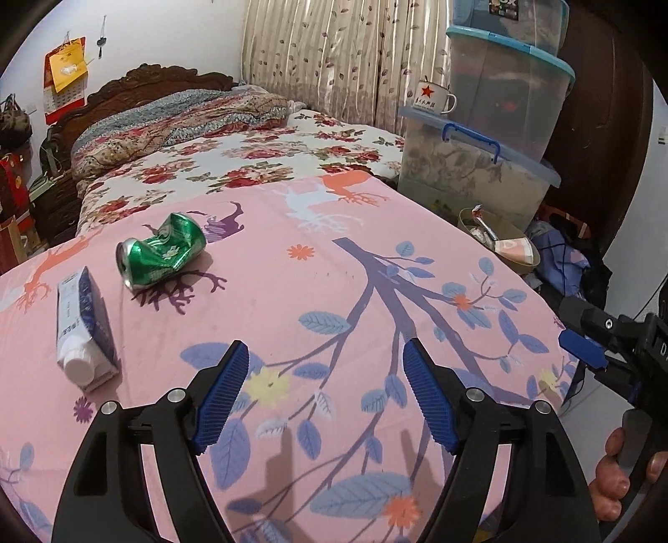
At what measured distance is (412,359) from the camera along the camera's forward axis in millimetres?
101

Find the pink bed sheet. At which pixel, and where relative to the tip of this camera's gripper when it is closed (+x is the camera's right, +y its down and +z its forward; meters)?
(334, 293), offset (0.008, -0.022, 0.135)

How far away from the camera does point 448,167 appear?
0.57 meters

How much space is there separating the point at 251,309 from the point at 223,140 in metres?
1.21

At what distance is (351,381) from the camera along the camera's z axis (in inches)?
7.60

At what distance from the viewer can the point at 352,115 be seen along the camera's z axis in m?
1.36

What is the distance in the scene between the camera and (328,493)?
0.13 metres

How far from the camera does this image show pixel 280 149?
37.00 inches

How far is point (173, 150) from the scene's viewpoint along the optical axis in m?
0.97

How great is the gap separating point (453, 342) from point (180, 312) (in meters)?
0.27

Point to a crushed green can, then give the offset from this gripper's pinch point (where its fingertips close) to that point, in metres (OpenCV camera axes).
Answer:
(162, 250), offset (-0.180, -0.068, 0.107)

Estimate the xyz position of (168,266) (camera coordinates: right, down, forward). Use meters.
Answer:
(-0.163, -0.015, 0.226)

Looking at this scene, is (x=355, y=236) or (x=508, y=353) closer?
(x=508, y=353)

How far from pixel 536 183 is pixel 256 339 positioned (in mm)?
655

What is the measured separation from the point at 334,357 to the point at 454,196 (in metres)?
0.59

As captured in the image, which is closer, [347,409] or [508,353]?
[347,409]

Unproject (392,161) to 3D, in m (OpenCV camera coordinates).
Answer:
(0.264, -0.487, 0.942)

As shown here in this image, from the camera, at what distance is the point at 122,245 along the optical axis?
202mm

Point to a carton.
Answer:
[85,330]

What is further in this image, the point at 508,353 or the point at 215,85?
the point at 215,85
